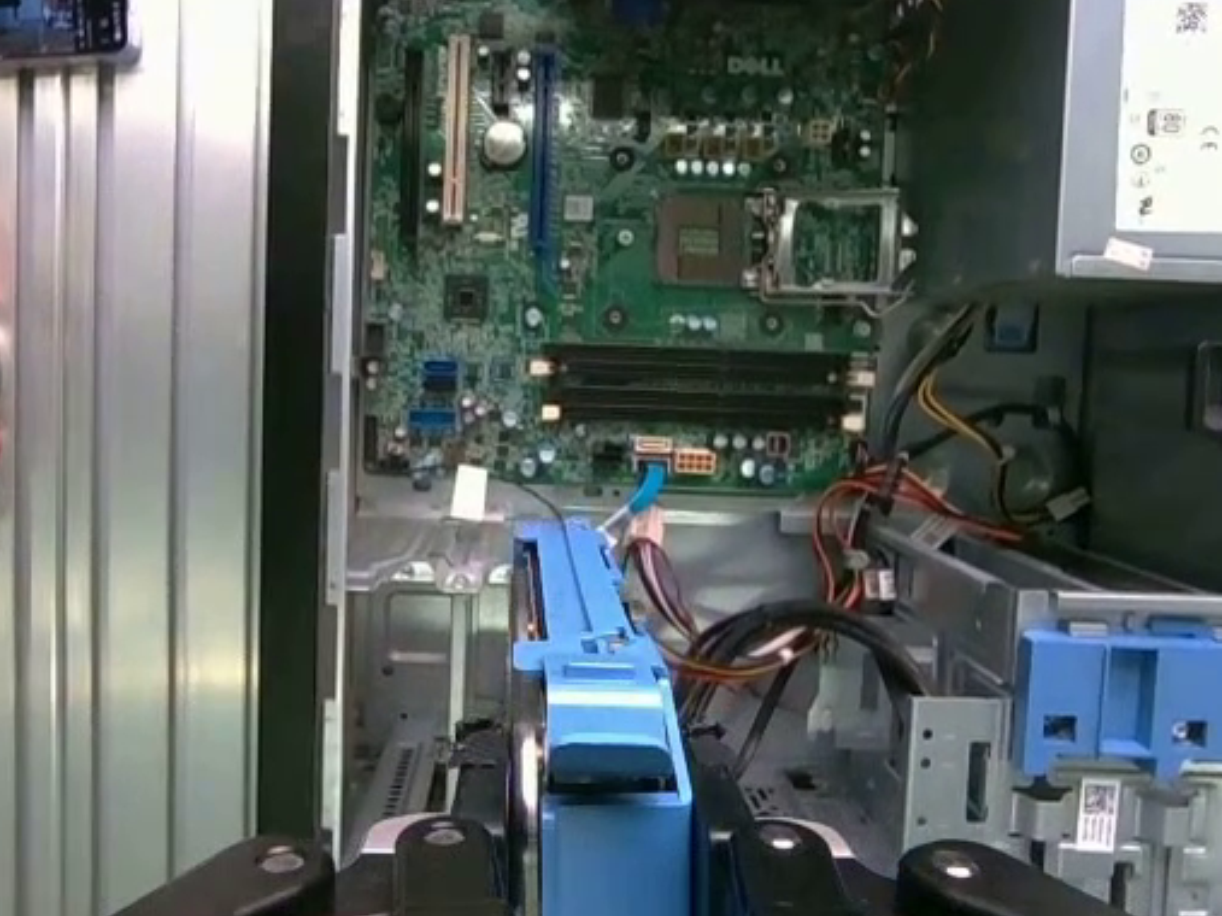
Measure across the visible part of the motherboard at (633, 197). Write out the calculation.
Physical span ≈ 22.4 cm
Opposite edges: (626, 484), (639, 9)
Span in pixels = sqrt((639 - 626)^2 + (484 - 9)^2) = 475 px
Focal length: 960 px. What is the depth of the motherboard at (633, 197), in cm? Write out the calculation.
Depth = focal length * physical span / span in pixels = 960 * 22.4 / 475 = 45.3 cm
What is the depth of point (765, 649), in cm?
42.3
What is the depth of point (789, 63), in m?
0.45
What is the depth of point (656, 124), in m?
0.45
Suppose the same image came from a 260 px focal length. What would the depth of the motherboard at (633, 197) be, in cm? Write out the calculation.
Depth = focal length * physical span / span in pixels = 260 * 22.4 / 475 = 12.3 cm
